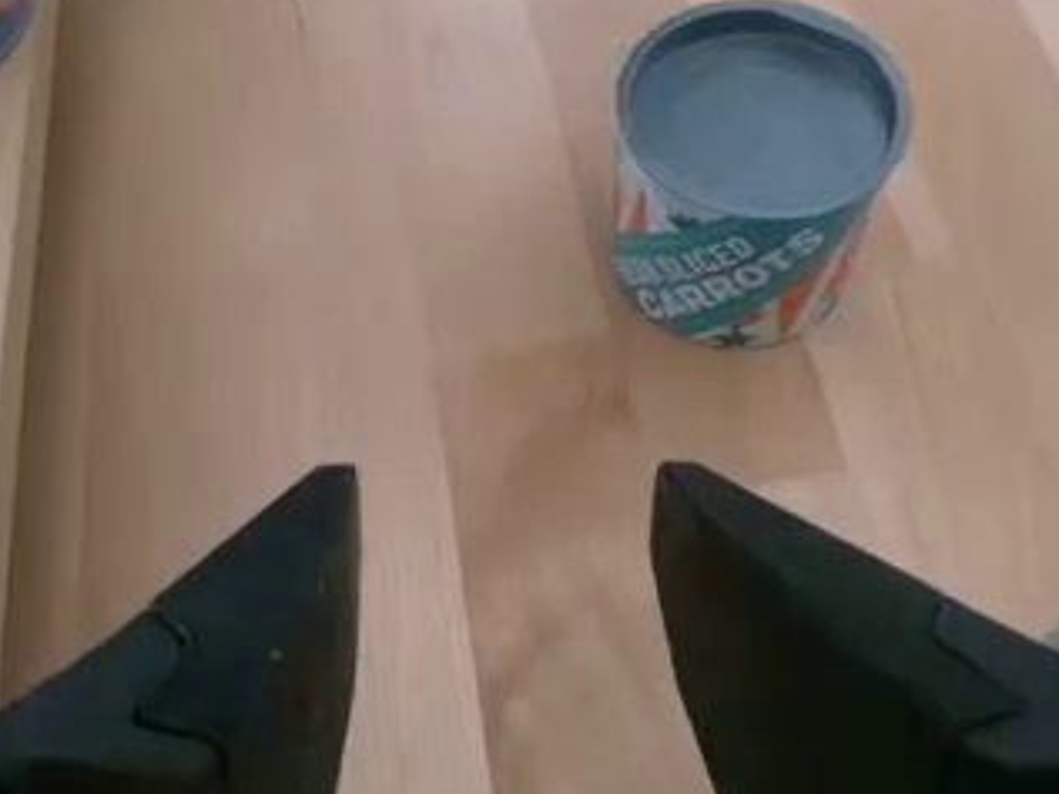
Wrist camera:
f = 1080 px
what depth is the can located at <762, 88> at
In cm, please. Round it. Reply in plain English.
From the viewpoint of this photo, the can located at <762, 88> is 26 centimeters away.
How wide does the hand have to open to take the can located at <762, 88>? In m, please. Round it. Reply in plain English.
To fit around the can located at <762, 88>, the fingers should spread 0.06 meters.
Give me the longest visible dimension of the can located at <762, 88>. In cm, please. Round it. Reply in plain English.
End to end, the can located at <762, 88> spans about 8 centimeters.
